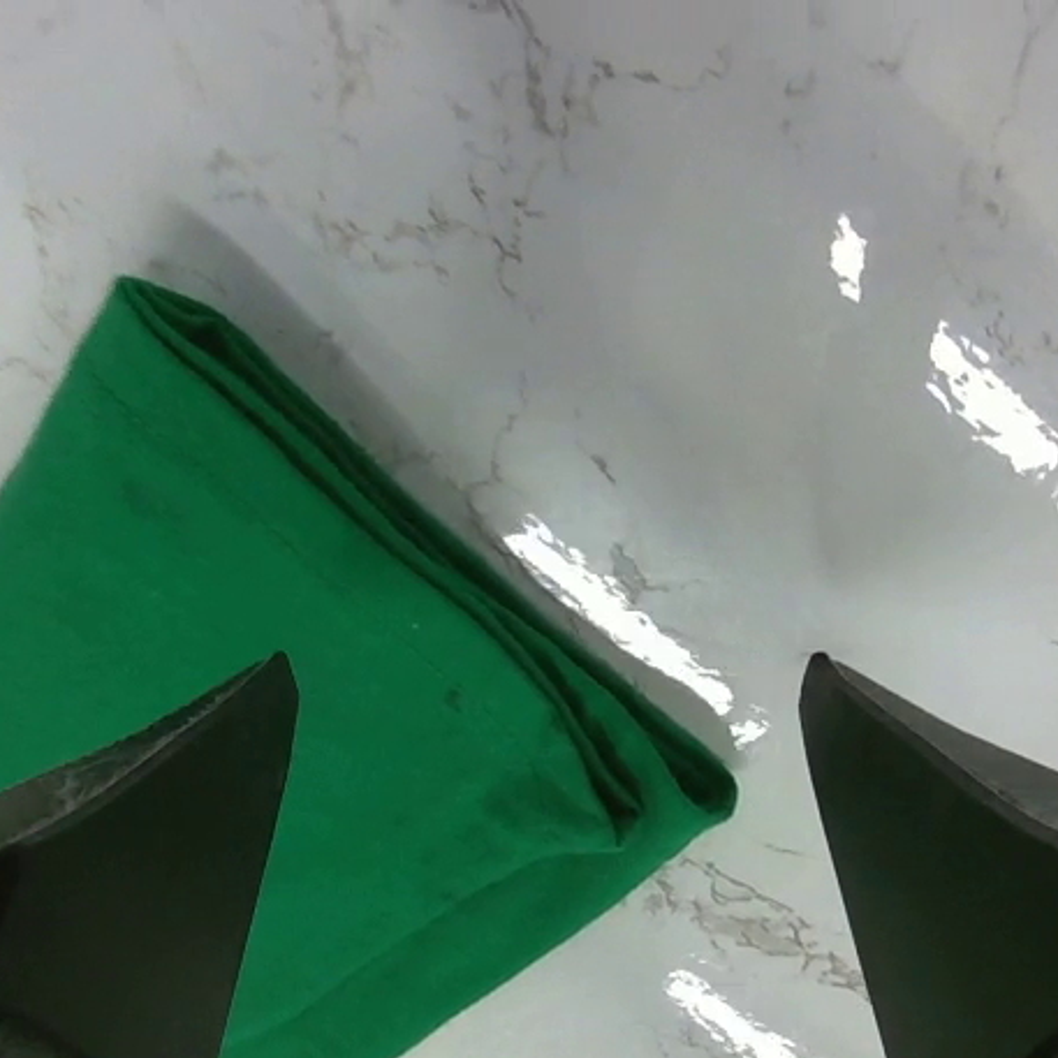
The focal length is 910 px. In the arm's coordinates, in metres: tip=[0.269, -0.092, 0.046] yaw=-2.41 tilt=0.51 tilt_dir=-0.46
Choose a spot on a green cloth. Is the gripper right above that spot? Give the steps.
Green cloth: pixel (186, 526)
Where the gripper would land: (578, 602)
Offset right in the image ~ -0.076 m
Offset up in the image ~ 0.014 m
Image right, in the arm's axes = (cos(yaw), sin(yaw)) = (cos(-2.41), sin(-2.41)) = (-0.744, -0.668)
Image up, in the arm's axes = (-sin(yaw), cos(yaw)) = (0.668, -0.744)
Move = offset right * image right + offset up * image up = -0.076 * (-0.744, -0.668) + 0.014 * (0.668, -0.744) = (0.066, 0.040) m
New position = tip + move = (0.269, -0.092) + (0.066, 0.040) = (0.335, -0.052) m
Distance to move = sqrt(0.066**2 + 0.040**2) = 0.077 m
Lined up (within 0.02 m)? 0.077 >= 0.02, so no
